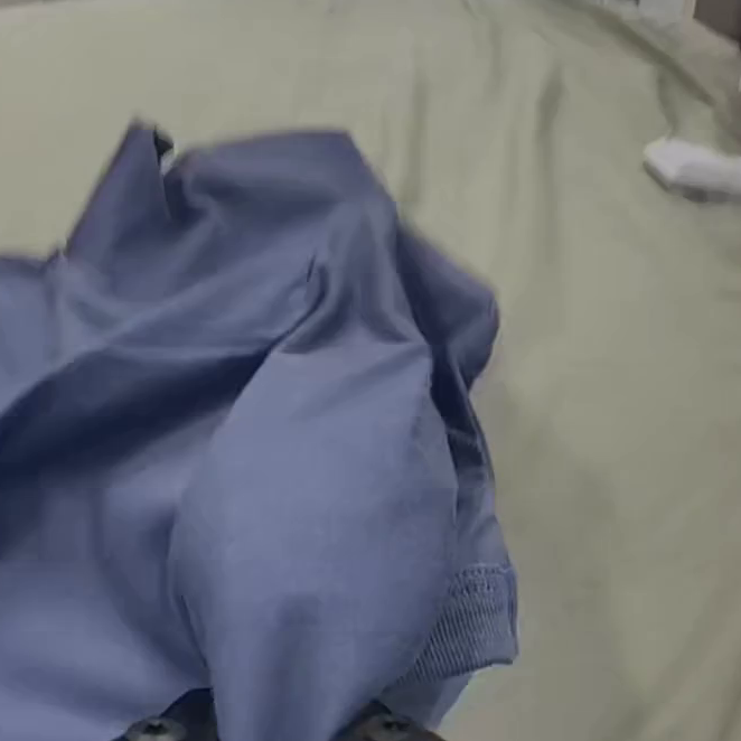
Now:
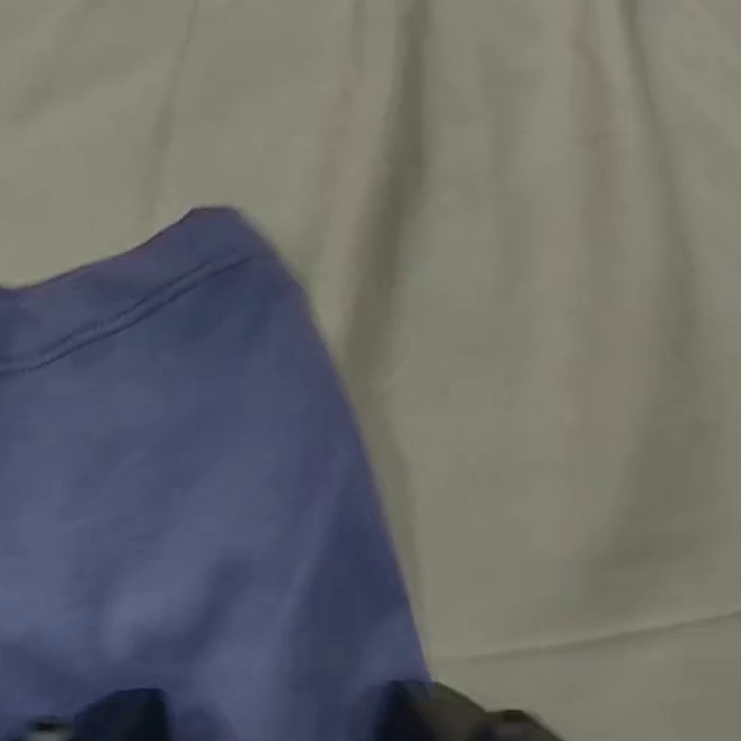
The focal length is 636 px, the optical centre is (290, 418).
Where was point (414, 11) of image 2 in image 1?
[420, 127]
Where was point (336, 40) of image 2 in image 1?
[380, 143]
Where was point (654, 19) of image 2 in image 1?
[564, 119]
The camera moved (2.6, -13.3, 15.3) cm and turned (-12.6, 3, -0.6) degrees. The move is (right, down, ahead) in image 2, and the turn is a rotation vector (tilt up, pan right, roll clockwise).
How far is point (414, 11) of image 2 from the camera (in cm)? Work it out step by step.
In image 1: (420, 127)
Lens distortion: too large to triangulate
Depth ~ 20.5 cm
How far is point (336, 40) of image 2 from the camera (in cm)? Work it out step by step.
In image 1: (380, 143)
Lens distortion: too large to triangulate
Depth ~ 19.3 cm
